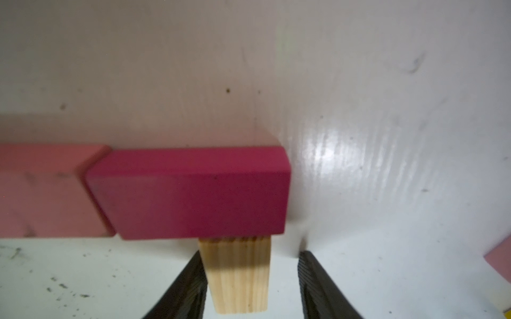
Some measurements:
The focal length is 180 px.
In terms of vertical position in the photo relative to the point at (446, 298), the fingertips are further up.
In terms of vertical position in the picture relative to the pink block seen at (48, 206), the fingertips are further down.
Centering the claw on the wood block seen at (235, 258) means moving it 0.008 m left and 0.021 m up.
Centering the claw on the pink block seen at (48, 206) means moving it 0.063 m left and 0.051 m up.
